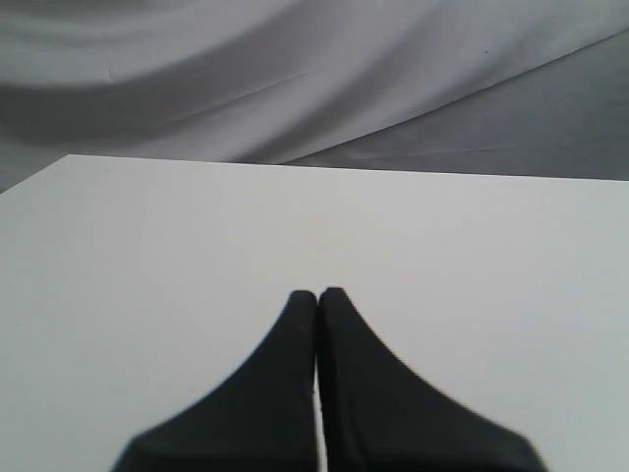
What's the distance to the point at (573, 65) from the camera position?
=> Around 42.2 in.
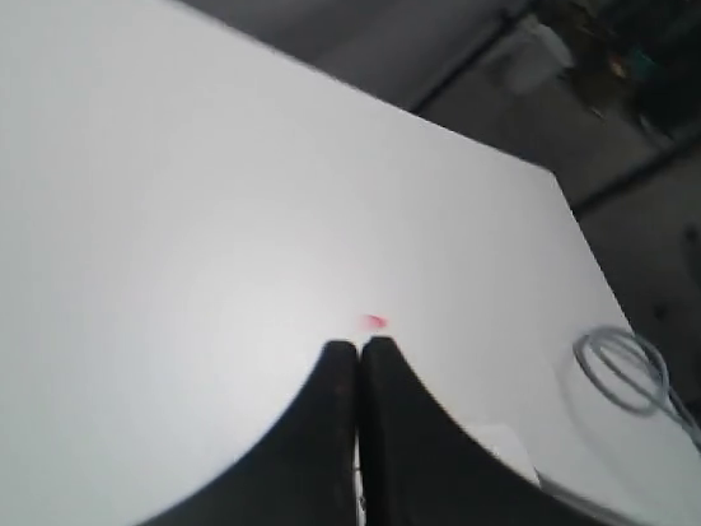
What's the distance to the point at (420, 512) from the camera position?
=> Around 2.5 in.
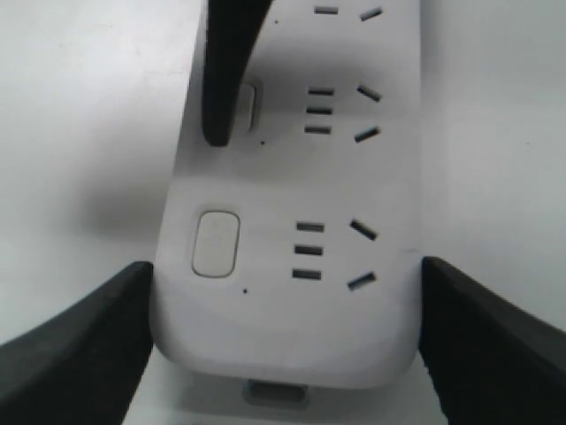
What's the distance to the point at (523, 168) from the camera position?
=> Around 5.9 in.
